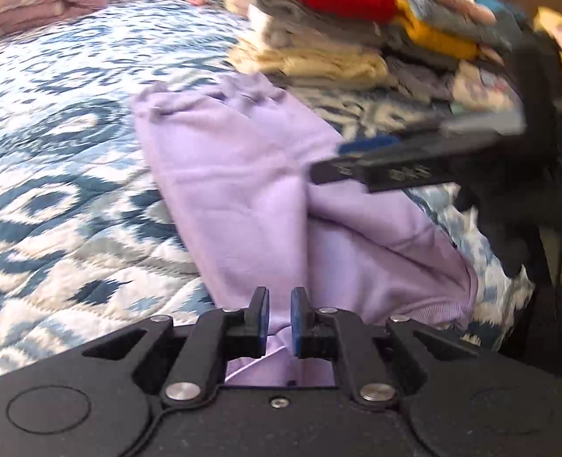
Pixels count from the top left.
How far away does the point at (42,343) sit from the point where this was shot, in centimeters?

Around 17.4 cm

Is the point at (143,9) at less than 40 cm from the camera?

No

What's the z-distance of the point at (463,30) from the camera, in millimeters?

Around 468 mm

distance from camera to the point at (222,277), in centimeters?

Around 21.7 cm

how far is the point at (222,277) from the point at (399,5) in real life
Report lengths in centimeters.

Around 58.1 cm

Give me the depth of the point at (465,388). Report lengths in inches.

Around 2.2 in

